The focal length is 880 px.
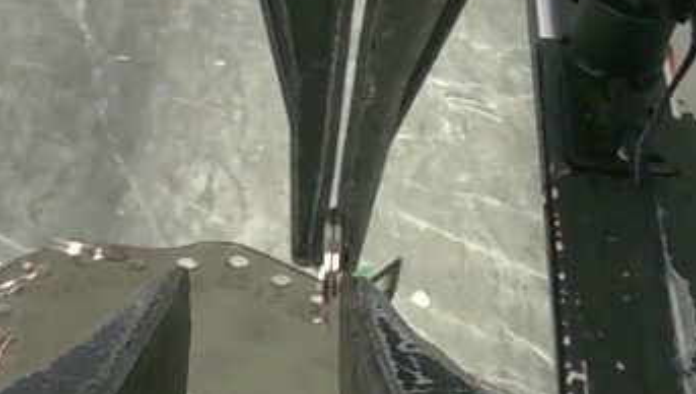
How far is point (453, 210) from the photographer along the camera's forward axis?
0.531 m

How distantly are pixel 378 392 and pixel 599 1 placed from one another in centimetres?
49.9

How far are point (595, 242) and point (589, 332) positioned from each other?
0.059 metres

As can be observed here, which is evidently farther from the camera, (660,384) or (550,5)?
(550,5)

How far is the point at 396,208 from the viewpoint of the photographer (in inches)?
20.85

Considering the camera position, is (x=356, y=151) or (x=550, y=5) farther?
(x=550, y=5)

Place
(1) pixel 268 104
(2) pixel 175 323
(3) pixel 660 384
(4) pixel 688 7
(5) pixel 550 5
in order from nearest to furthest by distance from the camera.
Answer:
(2) pixel 175 323, (3) pixel 660 384, (4) pixel 688 7, (1) pixel 268 104, (5) pixel 550 5

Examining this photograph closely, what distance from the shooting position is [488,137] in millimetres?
568

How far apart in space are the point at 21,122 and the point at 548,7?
374 mm

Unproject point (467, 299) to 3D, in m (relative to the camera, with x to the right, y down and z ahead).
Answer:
(0.066, 0.057, 0.496)

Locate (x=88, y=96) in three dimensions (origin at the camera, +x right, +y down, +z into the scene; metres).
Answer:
(-0.172, -0.066, 0.568)

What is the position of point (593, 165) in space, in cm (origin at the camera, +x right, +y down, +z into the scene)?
(15.0, -1.9, 54.7)

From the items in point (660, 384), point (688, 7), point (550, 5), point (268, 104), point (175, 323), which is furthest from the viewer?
point (550, 5)

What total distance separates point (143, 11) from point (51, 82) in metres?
0.089

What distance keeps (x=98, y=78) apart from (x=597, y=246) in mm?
336

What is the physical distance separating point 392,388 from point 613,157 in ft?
1.590

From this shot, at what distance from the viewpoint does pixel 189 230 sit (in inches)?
20.09

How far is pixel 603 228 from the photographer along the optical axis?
525mm

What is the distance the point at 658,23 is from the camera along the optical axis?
544 mm

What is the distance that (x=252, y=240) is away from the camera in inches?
20.06

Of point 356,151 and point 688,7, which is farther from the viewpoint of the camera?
point 688,7

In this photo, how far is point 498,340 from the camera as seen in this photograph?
18.98 inches

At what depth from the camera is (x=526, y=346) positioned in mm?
481
